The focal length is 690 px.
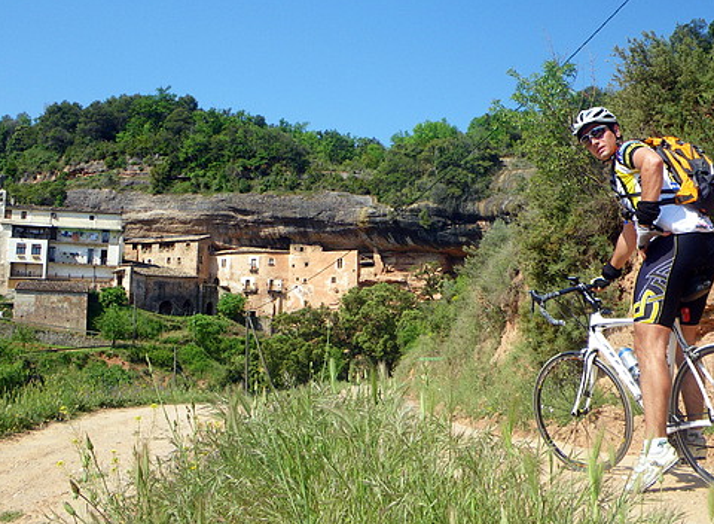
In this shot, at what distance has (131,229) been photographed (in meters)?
62.8

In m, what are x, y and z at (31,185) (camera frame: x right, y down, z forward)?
(-35.88, -8.48, 76.17)

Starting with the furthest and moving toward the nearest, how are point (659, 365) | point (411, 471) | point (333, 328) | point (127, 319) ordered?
point (127, 319)
point (333, 328)
point (659, 365)
point (411, 471)

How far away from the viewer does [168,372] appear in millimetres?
39306

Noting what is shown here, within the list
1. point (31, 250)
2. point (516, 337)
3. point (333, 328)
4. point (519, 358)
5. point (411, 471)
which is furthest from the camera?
point (31, 250)

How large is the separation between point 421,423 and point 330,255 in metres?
52.7

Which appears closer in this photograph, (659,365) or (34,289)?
(659,365)

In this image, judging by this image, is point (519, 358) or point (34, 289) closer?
point (519, 358)

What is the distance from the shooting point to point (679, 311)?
3.72 meters

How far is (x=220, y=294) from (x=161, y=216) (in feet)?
33.8

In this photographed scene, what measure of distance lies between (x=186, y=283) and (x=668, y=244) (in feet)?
179

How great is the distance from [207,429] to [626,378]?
2.43 metres

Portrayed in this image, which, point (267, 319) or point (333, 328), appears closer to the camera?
point (333, 328)

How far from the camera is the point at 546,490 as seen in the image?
2.34 metres

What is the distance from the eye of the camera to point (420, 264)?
5438cm

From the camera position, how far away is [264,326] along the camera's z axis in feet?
167

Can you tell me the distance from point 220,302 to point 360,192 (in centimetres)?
1560

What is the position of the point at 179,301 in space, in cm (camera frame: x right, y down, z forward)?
(-1414, 311, 5516)

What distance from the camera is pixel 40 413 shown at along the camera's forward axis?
7905mm

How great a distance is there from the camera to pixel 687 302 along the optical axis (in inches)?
148

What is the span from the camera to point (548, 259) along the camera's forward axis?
7.94 metres

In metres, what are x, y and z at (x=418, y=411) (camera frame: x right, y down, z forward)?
(0.25, 0.60, 2.81)

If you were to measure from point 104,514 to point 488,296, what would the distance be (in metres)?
8.90
